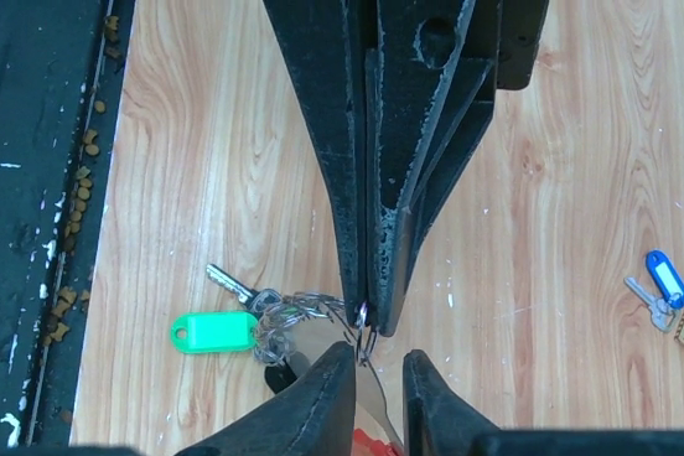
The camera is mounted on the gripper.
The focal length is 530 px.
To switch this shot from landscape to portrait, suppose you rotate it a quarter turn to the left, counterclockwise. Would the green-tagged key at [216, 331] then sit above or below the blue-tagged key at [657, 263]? below
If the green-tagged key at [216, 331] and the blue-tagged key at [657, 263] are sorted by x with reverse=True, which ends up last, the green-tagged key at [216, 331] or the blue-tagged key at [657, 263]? the green-tagged key
